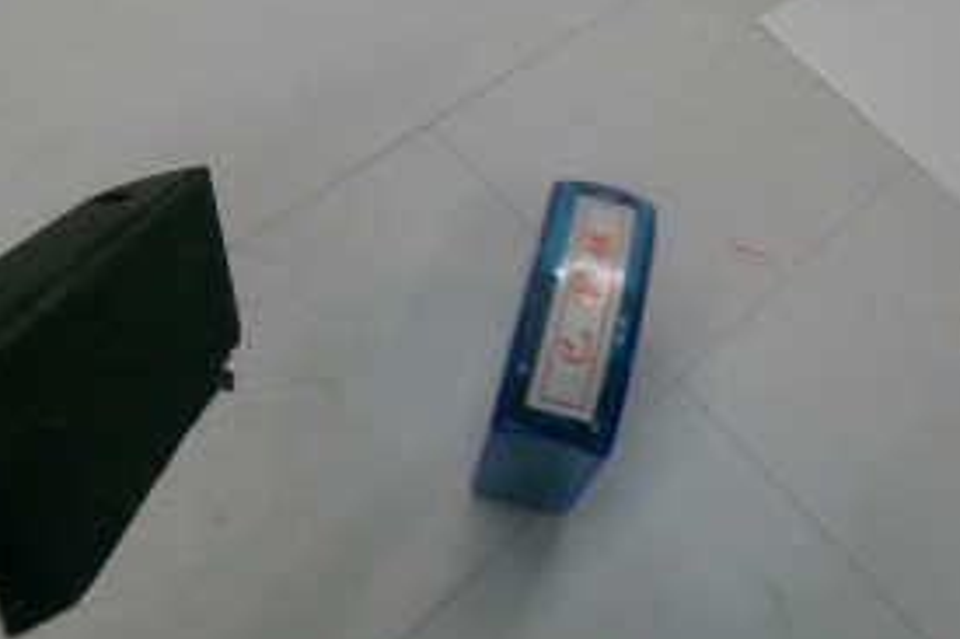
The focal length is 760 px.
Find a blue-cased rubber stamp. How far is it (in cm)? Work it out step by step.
Location: (567, 371)
Edge pixels: (514, 332), (629, 363)
Apparent size = sqrt((629 - 514)^2 + (363 - 332)^2) = 119 px
Real size ≈ 1.8 cm
Depth = focal length * real size / apparent size = 760 * 1.8 / 119 = 11.5 cm
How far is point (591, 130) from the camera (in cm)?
20.6
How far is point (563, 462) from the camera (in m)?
0.125
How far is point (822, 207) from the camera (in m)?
0.205
